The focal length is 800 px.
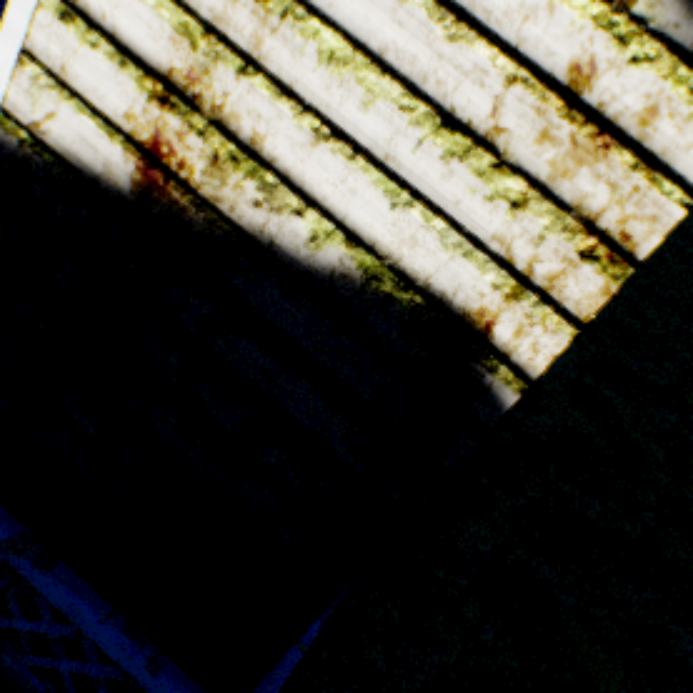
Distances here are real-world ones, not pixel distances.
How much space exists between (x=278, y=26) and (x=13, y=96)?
1131 mm

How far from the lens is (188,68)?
259 centimetres

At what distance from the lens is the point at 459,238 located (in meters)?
2.40

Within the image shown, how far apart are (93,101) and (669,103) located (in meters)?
1.90

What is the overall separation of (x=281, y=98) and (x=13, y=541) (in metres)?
2.41

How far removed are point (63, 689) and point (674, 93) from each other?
424 cm

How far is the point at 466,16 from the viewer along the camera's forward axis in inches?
84.9

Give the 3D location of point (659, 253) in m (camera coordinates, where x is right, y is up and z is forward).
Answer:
(6.84, 2.06, 16.88)

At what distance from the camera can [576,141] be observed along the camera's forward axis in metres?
2.15

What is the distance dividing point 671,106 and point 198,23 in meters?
1.46

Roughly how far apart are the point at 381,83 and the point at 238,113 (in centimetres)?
51

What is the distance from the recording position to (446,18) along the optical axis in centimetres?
218

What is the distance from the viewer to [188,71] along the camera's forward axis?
2596 millimetres

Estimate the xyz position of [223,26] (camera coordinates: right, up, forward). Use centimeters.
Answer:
(-38, 101, 248)

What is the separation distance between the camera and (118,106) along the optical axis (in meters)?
2.76

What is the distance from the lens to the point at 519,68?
7.04ft

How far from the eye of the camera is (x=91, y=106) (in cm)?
281

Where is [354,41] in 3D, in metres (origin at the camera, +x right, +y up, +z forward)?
(0.03, 0.91, 2.32)
